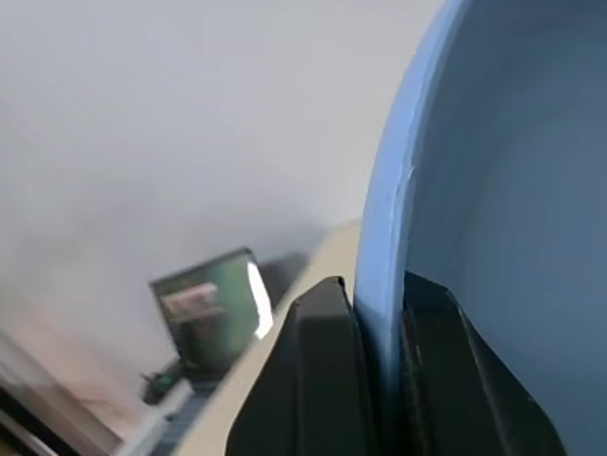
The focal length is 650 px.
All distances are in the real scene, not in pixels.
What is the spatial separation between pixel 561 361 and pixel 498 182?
42 mm

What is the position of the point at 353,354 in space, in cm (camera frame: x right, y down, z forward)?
(0.6, 1.4, 7.2)

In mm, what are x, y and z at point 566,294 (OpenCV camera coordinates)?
(59, 15, 146)

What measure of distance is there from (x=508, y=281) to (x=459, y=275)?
16 millimetres

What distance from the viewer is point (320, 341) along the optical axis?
73mm

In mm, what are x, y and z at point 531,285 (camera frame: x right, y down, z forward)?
(49, 12, 139)

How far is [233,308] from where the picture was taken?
3.450 feet

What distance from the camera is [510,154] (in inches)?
5.42

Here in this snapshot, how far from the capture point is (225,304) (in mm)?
1064

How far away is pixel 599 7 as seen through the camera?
146mm

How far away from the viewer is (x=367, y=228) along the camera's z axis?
85 mm

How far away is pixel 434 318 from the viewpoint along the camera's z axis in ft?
0.25

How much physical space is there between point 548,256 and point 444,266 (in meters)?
0.04

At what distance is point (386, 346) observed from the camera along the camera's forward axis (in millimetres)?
75

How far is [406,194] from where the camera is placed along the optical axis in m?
0.08
